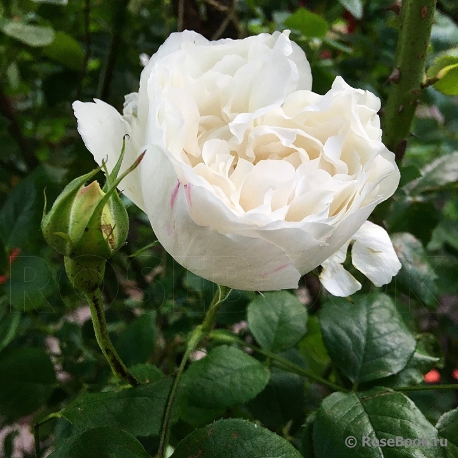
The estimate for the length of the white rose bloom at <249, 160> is 8.6 centimetres.
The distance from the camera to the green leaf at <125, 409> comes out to 16.8 centimetres.
